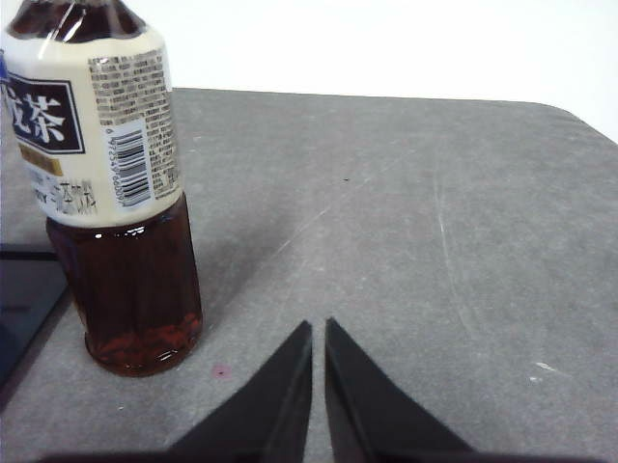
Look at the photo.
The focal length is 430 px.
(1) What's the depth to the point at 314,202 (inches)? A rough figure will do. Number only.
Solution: 16
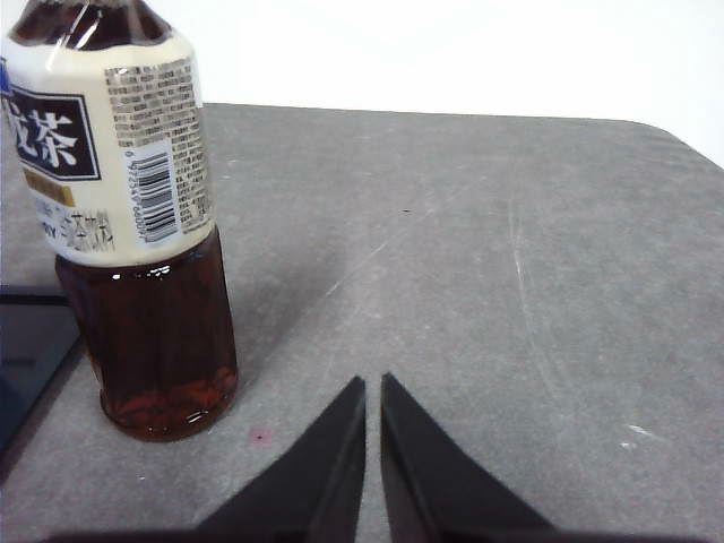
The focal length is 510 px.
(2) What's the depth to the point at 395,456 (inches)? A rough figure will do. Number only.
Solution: 4
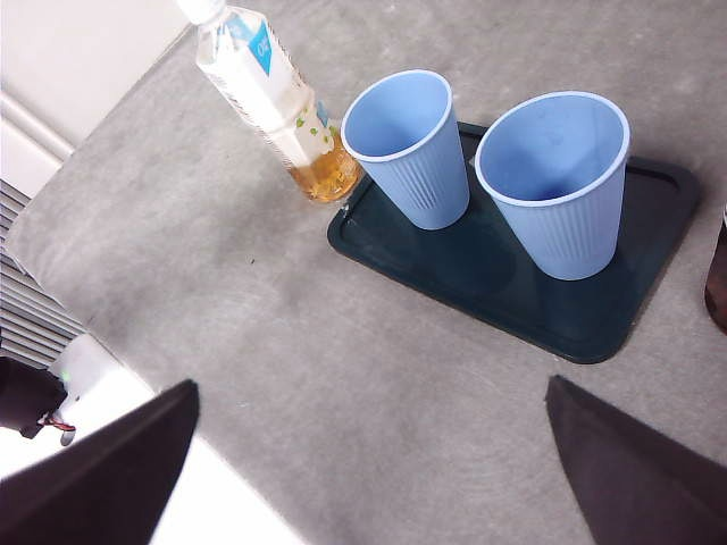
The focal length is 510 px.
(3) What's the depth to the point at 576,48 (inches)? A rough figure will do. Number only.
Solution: 18
